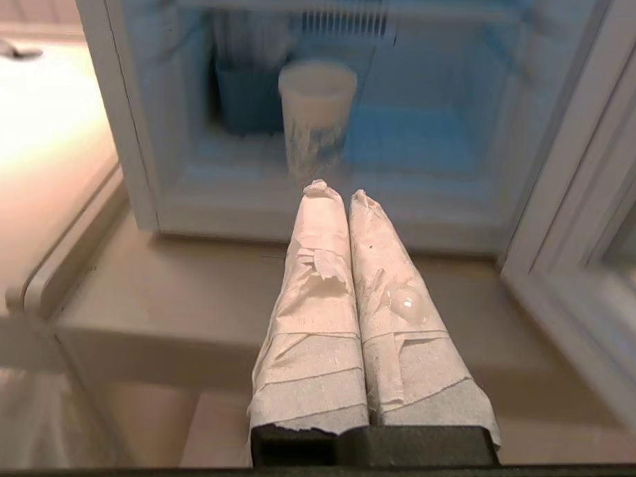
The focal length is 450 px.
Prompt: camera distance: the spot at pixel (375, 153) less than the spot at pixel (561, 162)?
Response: no

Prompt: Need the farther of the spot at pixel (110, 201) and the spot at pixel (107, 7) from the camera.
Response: spot at pixel (110, 201)

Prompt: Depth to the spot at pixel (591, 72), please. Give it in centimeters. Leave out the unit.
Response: 28.0

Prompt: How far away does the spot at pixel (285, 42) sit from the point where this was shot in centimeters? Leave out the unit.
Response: 45.6

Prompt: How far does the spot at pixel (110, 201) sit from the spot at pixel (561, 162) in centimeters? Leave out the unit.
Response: 41.7

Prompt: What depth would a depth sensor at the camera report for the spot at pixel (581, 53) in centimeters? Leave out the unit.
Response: 29.3

